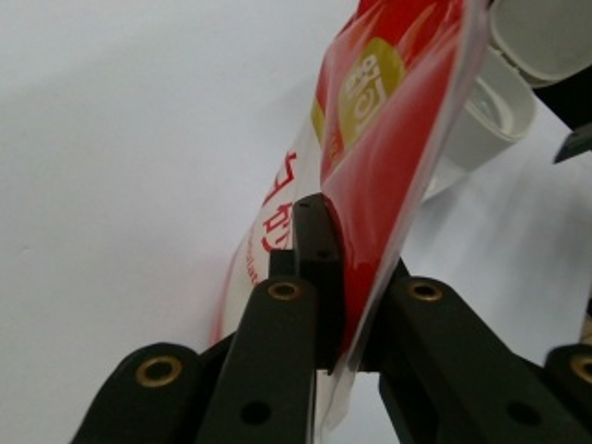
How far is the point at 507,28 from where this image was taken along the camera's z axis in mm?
276

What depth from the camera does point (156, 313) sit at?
0.707ft

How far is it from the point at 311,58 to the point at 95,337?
10.98 inches

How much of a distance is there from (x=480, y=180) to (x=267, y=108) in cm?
21.4

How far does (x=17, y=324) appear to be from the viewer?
18.6 centimetres

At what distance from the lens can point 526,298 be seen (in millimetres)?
344

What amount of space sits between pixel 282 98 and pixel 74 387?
239 millimetres

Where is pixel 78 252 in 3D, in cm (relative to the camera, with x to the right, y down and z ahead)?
(-11.6, 1.6, 21.0)

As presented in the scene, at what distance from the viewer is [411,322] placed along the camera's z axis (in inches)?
2.59

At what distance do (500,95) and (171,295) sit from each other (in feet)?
0.85

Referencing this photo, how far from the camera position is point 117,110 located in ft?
0.83

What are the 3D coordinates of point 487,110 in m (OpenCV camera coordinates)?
(0.137, -0.081, 0.290)

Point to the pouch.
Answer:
(378, 147)

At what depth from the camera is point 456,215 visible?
1.142ft

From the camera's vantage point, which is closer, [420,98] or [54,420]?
[420,98]

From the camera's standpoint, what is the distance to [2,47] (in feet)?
0.78

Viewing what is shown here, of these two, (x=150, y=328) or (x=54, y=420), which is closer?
(x=54, y=420)

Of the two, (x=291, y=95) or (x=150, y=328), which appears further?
(x=291, y=95)
